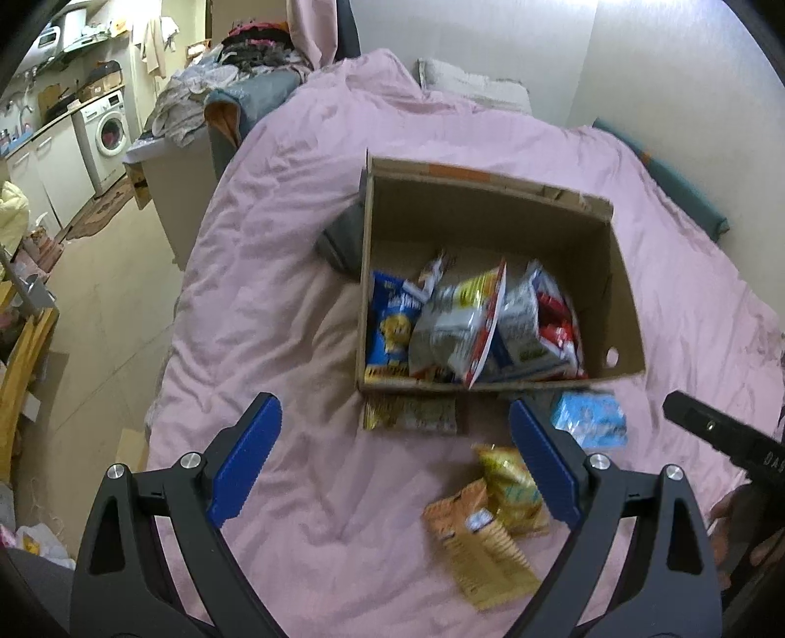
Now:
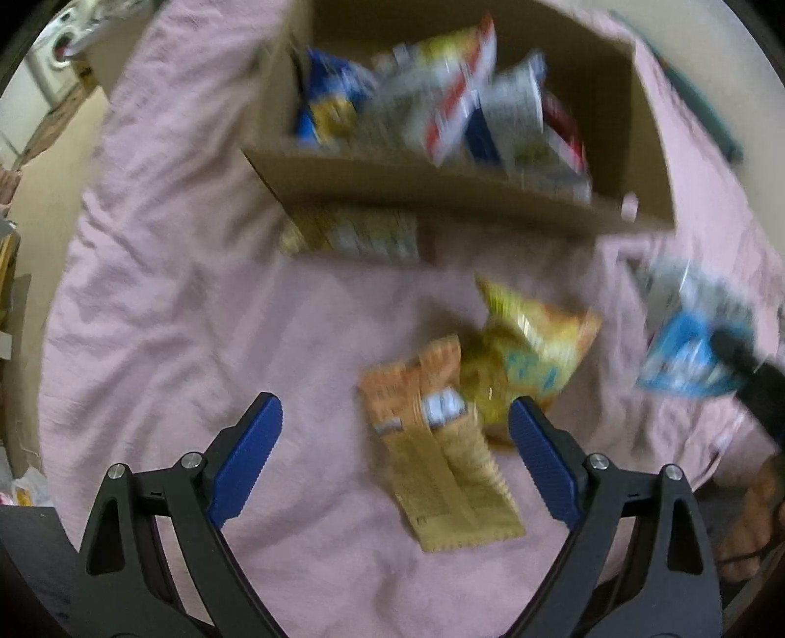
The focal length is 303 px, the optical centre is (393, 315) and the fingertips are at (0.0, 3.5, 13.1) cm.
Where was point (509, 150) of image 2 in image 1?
[516, 353]
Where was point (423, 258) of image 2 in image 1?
[460, 430]
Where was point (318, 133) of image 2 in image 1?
[386, 345]
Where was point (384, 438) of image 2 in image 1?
[444, 543]
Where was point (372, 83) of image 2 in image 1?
[421, 298]
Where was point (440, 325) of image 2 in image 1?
[473, 473]
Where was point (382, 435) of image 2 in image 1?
[442, 542]
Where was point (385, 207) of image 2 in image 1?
[435, 398]
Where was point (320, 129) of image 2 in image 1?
[388, 342]
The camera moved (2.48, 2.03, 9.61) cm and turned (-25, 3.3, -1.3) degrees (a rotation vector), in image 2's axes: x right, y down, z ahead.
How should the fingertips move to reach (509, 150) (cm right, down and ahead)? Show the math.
Match in image 1: (516, 353)
Lens distortion: too large to triangulate
Depth by eye ≈ 14.9 cm
Right of the camera ≈ 6.8 cm
Down from the camera ≈ -9.6 cm
Offset = (right, down, depth) - fingertips = (6.8, -9.6, 14.9) - (0.0, 3.5, 13.1) = (6.8, -13.1, 1.8) cm
Between the fingers? no
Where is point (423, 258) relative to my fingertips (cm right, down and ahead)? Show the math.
Match in image 1: (460, 430)
Lens distortion: too large to triangulate
Depth by eye ≈ 18.3 cm
Right of the camera = (x - centre x) * depth / focal length = (423 - 393) * 18.3 / 303 = 1.8 cm
Down from the camera = (y - centre y) * depth / focal length = (258 - 315) * 18.3 / 303 = -3.4 cm
Offset = (right, down, depth) - fingertips = (1.8, -3.4, 18.3) - (0.0, 3.5, 13.1) = (1.8, -6.9, 5.2) cm
Between the fingers? no
